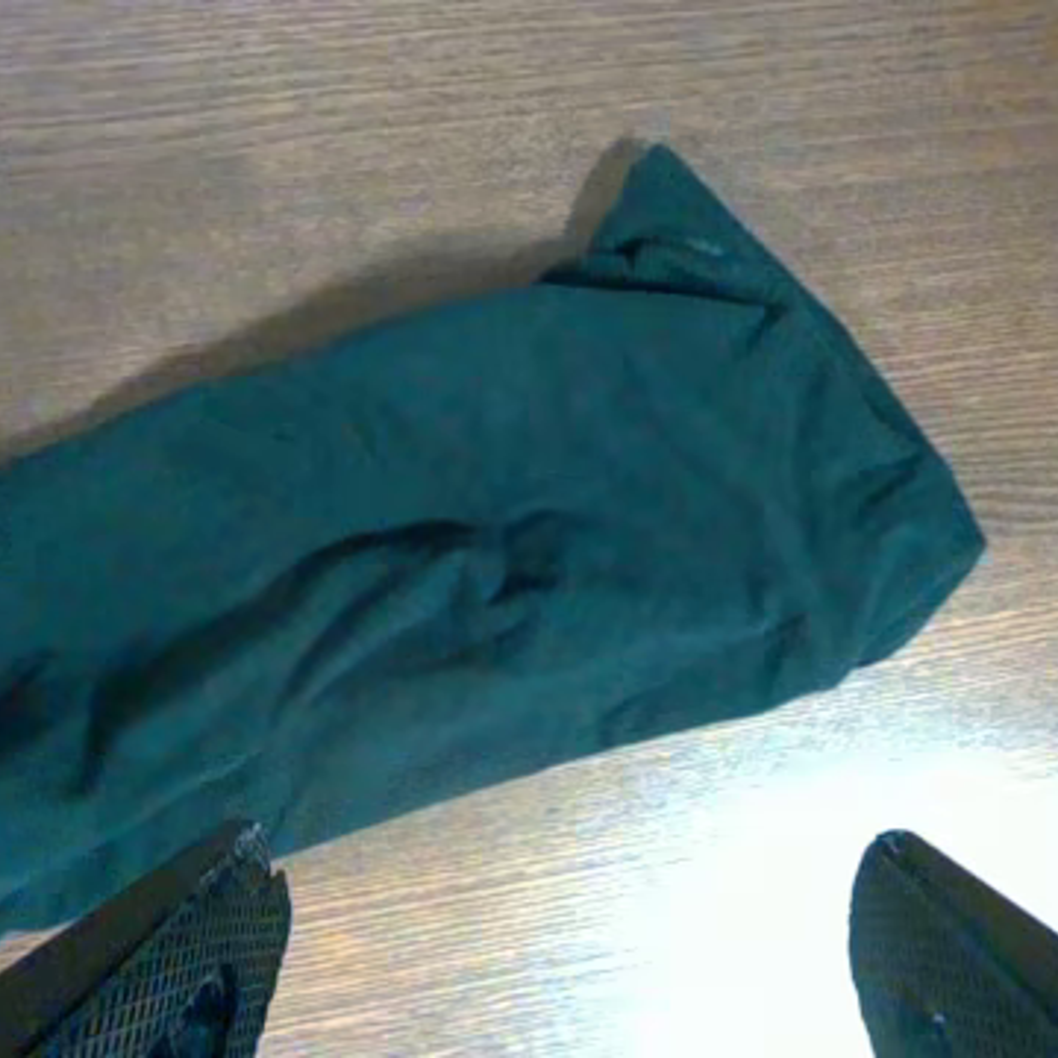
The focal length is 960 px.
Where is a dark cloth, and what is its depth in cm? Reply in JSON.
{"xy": [474, 548], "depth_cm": 28.4}
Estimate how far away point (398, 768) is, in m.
0.281
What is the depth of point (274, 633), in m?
0.274
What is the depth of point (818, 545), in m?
0.284
